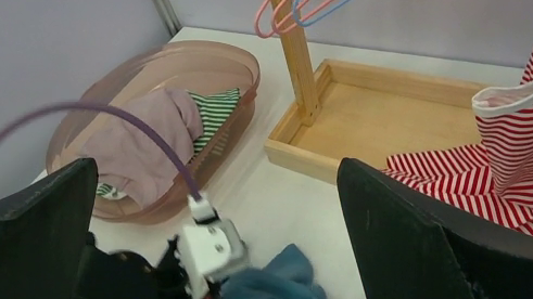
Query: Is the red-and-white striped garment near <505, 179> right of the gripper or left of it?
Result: right
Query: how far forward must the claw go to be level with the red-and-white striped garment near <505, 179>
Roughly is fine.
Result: 15 centimeters
